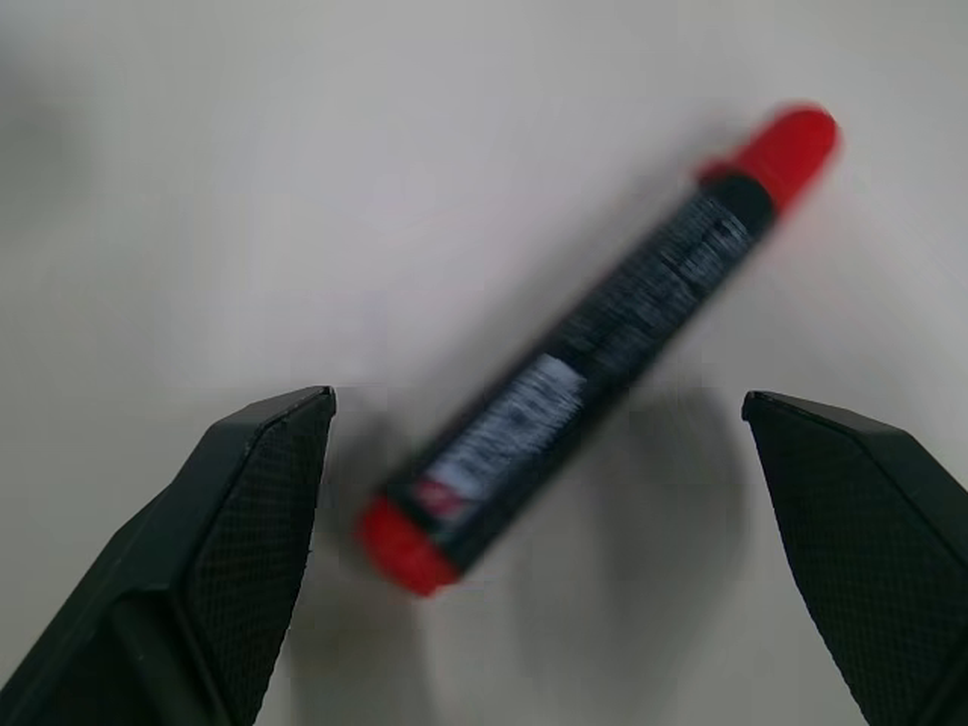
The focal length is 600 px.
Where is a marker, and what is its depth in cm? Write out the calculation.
Position in the image: (605, 341)
Edge pixels: (569, 308), (640, 379)
Apparent size = √((640 − 569)² + (379 − 308)²) = 100 px
Actual size ≈ 1.7 cm
Distance from the camera = focal length × actual size / apparent size = 600 × 1.7 / 100 = 10.2 cm
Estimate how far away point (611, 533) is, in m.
0.104
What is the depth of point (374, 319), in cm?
11.1
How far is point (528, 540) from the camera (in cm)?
10.3
